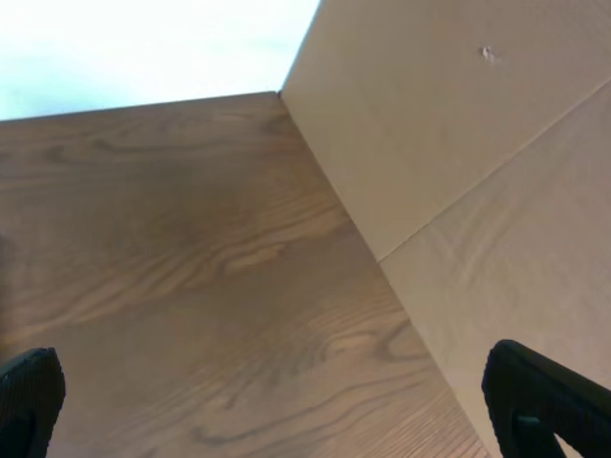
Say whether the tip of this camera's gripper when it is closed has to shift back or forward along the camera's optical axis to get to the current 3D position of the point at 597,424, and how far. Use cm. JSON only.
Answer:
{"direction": "back", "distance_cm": 2.5}

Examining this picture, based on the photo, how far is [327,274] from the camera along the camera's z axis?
0.709 metres

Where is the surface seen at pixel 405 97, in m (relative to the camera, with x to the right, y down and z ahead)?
(0.144, -0.192, 0.619)

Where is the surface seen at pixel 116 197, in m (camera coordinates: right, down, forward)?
(-0.295, -0.049, 0.618)

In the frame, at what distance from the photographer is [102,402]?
48.2cm

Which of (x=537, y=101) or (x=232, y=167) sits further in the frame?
(x=232, y=167)

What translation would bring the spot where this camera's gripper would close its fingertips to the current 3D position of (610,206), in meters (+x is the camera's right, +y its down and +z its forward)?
(0.317, -0.057, 0.354)

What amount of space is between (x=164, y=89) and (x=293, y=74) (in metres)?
0.257

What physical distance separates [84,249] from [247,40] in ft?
1.473

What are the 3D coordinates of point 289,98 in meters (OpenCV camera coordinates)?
(-0.035, -0.270, 0.856)

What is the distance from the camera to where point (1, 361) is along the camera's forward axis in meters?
0.457

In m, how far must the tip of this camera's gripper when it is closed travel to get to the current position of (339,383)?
0.566

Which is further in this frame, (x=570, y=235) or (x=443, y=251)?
(x=443, y=251)

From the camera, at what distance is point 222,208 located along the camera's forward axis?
68.8 cm

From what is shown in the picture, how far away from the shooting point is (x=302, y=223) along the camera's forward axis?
2.427ft

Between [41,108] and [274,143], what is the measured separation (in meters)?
0.409

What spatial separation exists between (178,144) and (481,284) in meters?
0.533

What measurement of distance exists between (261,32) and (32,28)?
0.362 meters

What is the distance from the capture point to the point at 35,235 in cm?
54.0

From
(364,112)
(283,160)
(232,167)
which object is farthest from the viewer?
(283,160)

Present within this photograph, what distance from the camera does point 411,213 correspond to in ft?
2.188

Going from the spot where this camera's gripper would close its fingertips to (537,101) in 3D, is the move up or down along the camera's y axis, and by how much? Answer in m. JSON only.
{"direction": "up", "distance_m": 0.175}

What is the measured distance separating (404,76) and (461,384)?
0.481m

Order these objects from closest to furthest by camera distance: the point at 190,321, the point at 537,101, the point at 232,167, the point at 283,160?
the point at 537,101 < the point at 190,321 < the point at 232,167 < the point at 283,160

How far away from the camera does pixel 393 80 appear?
0.628 m

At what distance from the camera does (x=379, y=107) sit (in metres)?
0.665
